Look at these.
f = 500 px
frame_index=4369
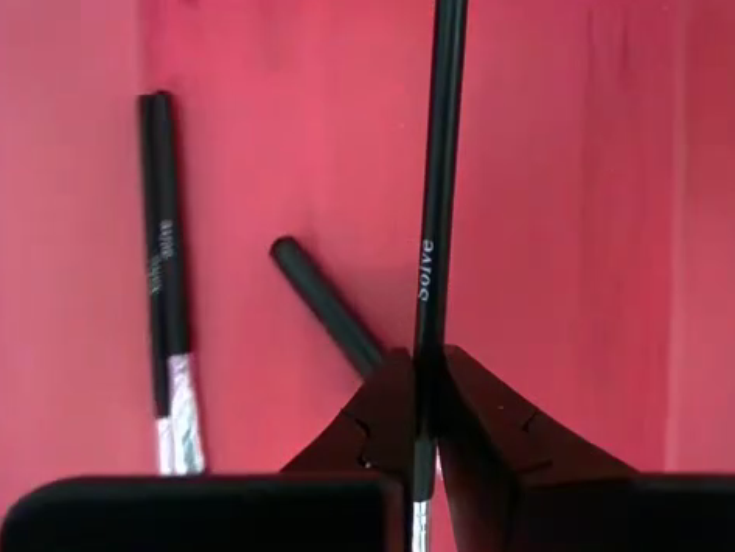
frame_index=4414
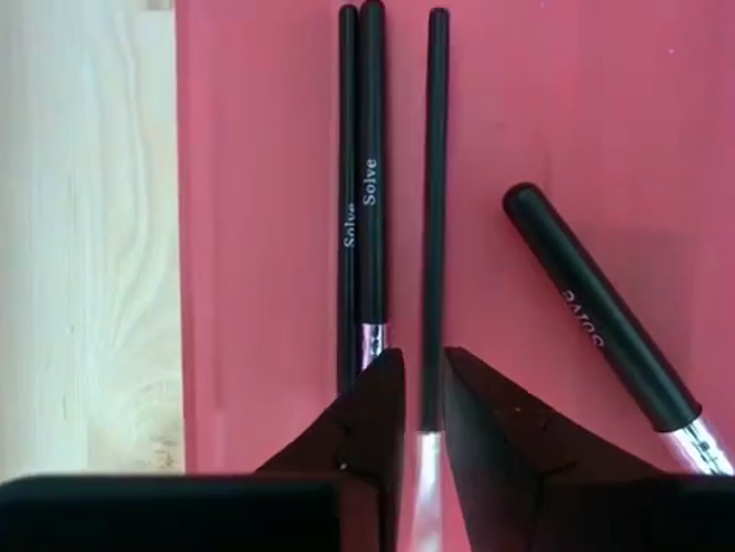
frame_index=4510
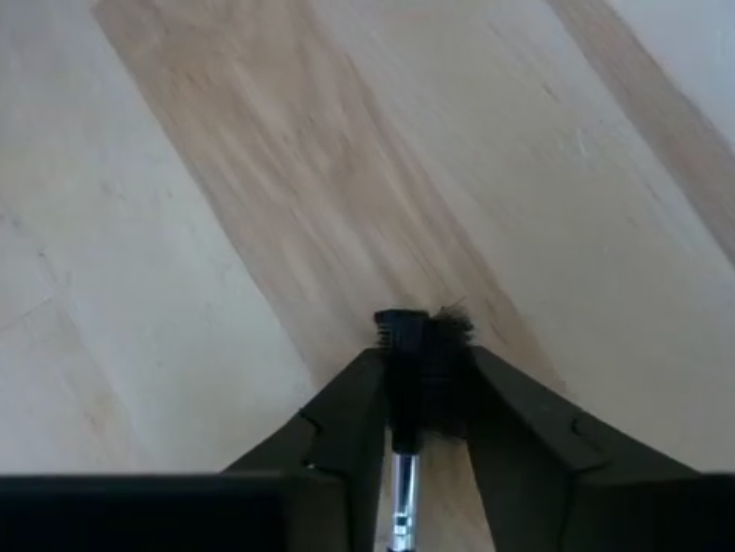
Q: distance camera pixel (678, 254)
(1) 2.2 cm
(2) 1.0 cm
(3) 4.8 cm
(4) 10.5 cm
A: 4
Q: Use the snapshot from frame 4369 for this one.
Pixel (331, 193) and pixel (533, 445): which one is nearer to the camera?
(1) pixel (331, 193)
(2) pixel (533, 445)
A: 2
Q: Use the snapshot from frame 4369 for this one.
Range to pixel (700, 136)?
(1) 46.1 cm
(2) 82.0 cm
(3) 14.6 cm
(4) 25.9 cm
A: 3
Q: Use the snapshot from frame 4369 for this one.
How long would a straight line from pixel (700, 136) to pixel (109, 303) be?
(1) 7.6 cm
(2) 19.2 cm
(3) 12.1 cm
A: 2
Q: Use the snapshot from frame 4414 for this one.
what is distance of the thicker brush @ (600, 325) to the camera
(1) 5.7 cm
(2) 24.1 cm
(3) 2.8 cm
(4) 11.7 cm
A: 4
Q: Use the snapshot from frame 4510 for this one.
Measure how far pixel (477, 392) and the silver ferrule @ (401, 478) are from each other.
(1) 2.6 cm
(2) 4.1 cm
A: 1
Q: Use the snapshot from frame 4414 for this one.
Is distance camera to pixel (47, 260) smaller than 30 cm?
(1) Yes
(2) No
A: 1
